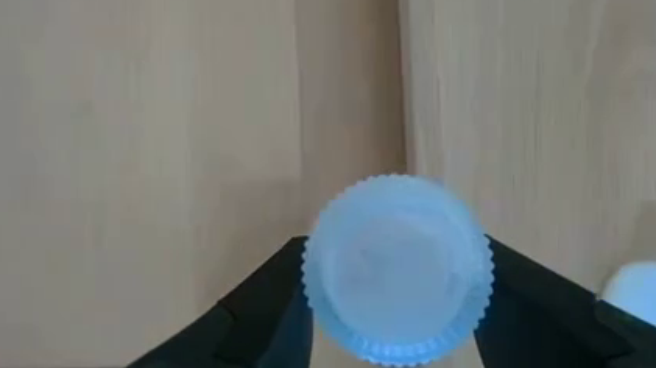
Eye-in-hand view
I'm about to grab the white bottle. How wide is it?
Around 3.2 centimeters.
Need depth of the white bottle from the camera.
Around 8.4 centimeters.
